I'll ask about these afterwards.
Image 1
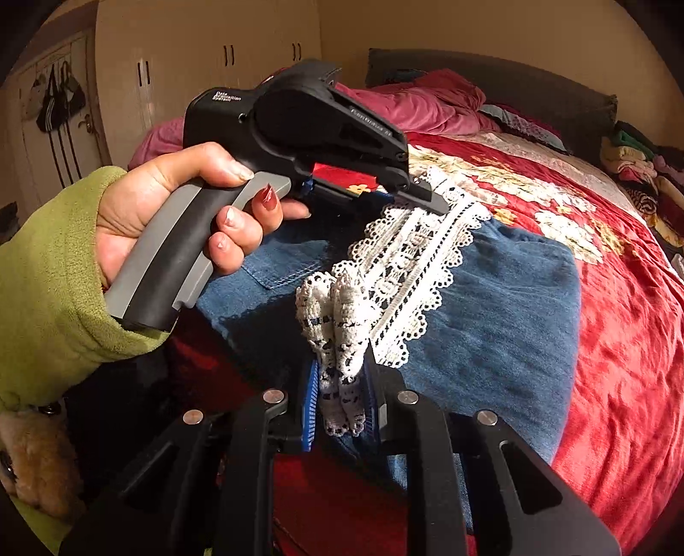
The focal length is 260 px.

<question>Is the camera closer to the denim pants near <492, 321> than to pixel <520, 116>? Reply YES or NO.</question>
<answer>YES</answer>
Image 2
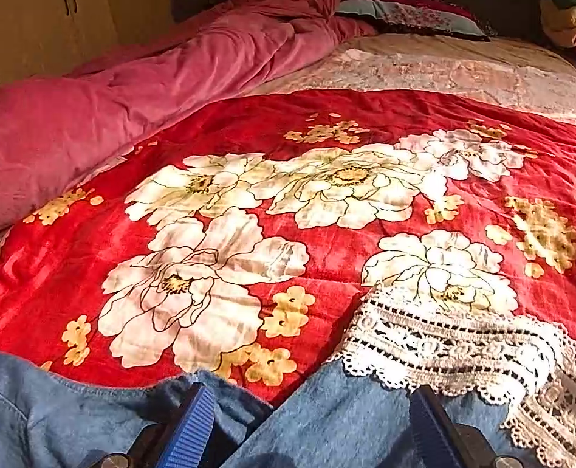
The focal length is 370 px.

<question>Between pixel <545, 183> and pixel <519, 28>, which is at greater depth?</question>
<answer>That's pixel <519, 28>.</answer>
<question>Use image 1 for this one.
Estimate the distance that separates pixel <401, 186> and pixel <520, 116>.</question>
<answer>roughly 175.2 centimetres</answer>
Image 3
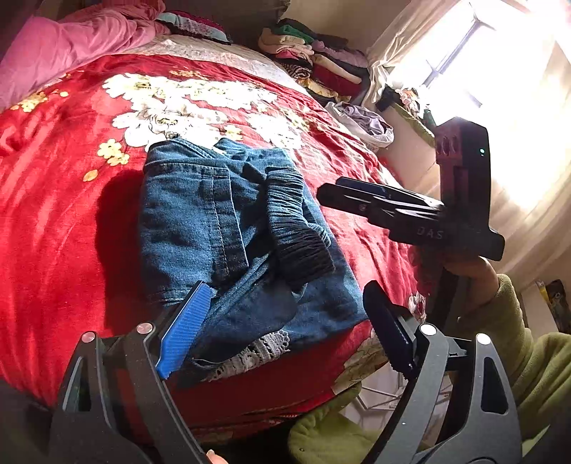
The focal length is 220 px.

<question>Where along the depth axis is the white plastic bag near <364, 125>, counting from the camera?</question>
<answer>Around 148.4 centimetres.</answer>
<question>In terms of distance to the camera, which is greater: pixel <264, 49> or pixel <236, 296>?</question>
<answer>Pixel <264, 49> is further away.</answer>
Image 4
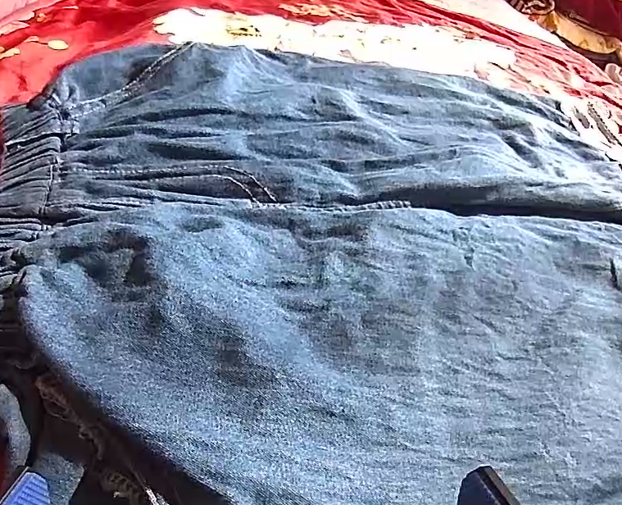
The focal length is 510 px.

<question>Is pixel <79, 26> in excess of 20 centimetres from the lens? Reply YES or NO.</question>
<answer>YES</answer>
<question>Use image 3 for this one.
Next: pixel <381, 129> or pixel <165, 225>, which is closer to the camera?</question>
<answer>Pixel <165, 225>.</answer>
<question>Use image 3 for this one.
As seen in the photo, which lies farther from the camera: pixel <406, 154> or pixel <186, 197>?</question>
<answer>Pixel <406, 154> is the more distant one.</answer>
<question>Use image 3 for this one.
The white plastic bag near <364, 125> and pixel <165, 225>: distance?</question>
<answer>It comes to 170.7 centimetres.</answer>
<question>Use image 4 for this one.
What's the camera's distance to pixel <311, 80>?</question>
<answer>Roughly 33.6 centimetres.</answer>
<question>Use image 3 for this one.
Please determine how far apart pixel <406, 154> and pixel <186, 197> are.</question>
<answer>Approximately 185.0 centimetres.</answer>
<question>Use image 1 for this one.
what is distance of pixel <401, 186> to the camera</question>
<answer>Maybe 16.2 centimetres.</answer>
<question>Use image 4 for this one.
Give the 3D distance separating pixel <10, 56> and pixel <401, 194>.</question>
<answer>Around 32.1 centimetres, point to point.</answer>
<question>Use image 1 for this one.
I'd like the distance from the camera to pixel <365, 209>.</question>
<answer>Looks like 19.6 centimetres.</answer>
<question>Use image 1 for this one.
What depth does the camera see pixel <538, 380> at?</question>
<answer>I'd estimate 10.9 centimetres.</answer>
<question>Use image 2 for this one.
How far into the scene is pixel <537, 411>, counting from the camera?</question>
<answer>Close to 14.9 centimetres.</answer>
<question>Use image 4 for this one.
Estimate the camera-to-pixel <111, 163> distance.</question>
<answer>Looks like 22.1 centimetres.</answer>
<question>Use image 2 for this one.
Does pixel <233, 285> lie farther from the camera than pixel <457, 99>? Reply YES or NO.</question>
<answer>NO</answer>
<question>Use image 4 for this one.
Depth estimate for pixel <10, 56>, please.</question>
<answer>Depth: 33.4 centimetres.</answer>
